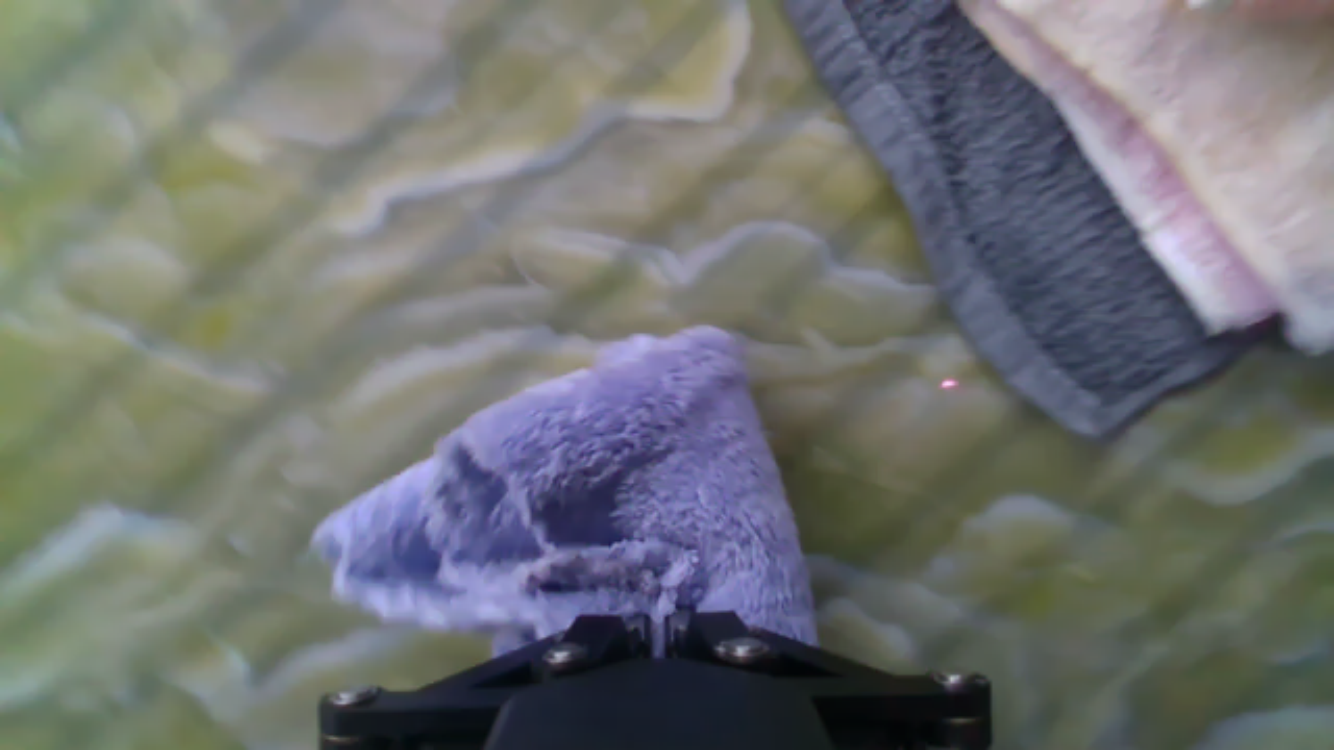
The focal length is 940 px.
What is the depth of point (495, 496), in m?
0.22
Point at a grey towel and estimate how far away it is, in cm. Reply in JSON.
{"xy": [1076, 319], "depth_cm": 28.8}
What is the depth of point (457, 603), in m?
0.22
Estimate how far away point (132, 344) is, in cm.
29.4
